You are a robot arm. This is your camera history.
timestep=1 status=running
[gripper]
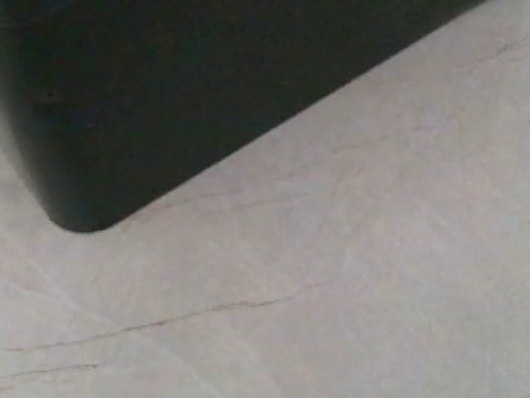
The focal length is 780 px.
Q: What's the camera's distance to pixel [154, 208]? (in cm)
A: About 19.4 cm
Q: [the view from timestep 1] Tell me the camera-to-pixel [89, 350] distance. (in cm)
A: About 17.3 cm
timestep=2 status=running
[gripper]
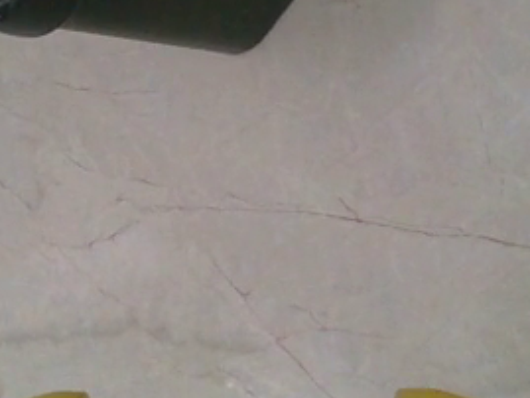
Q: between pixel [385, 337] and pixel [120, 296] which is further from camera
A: Pixel [120, 296]
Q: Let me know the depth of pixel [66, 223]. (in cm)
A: About 24.1 cm
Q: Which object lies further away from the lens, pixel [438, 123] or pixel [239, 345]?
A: Pixel [239, 345]
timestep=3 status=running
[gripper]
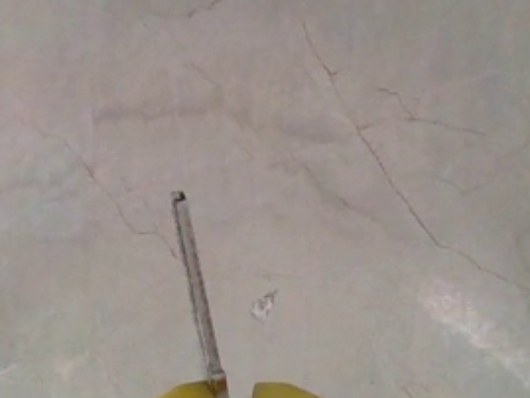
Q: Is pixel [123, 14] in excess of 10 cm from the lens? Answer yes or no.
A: Yes
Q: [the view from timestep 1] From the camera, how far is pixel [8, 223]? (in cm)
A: About 19.3 cm
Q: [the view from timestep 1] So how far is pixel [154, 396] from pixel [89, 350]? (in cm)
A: About 1.9 cm
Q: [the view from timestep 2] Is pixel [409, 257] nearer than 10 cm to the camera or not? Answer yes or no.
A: No
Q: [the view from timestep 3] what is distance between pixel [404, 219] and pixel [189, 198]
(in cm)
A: About 7.3 cm
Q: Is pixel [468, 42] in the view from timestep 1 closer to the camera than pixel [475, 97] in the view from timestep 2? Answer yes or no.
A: No
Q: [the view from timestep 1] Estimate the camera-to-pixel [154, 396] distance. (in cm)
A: About 16.6 cm
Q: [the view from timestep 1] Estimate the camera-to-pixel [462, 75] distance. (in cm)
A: About 21.7 cm
